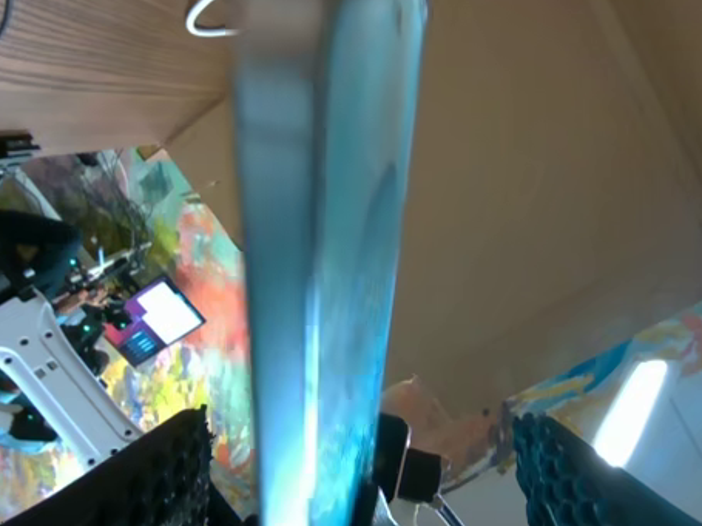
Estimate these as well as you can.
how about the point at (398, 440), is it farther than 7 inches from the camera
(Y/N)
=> Y
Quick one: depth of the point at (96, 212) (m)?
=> 2.279 meters
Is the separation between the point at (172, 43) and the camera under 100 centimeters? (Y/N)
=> Y
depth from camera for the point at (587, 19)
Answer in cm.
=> 76.6 centimeters
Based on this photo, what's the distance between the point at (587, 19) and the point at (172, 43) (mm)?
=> 624 millimeters
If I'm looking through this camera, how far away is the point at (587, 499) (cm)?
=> 7.0 centimeters
